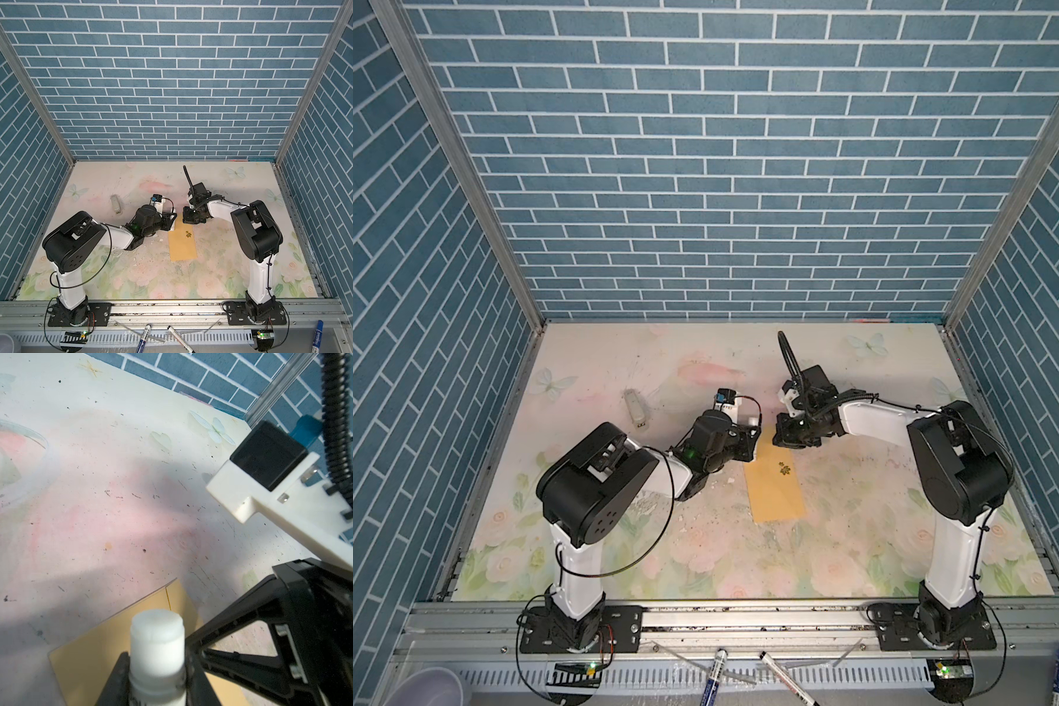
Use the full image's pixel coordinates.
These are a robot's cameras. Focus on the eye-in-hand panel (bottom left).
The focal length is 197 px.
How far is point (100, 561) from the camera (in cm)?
15.3
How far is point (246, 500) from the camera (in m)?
0.11
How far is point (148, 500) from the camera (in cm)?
21.3
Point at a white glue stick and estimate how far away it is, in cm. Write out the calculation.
Pixel: (157, 646)
Edge pixels: (130, 657), (184, 657)
Span in the image = 184 - 130 = 54 px
True span ~ 2.2 cm
Depth = focal length * true span / span in the image = 197 * 2.2 / 54 = 8.0 cm
